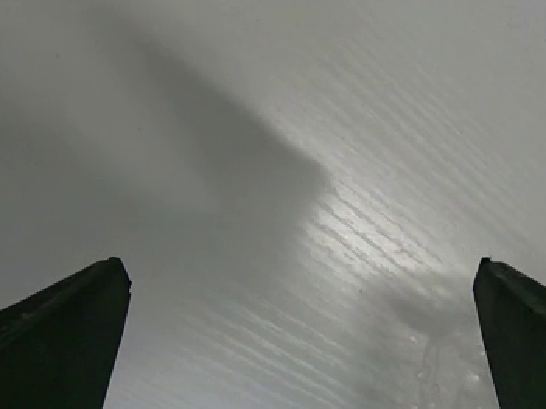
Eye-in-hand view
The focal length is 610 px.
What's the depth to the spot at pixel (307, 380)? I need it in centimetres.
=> Maybe 22.0 centimetres.
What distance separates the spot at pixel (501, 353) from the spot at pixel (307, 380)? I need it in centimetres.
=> Straight line: 10.4 centimetres.
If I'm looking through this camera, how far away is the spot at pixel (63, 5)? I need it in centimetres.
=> Around 18.0 centimetres.
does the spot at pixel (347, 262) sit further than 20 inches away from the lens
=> no
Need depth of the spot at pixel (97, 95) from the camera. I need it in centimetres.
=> Roughly 18.7 centimetres.
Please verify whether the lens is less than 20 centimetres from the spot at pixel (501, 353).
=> yes
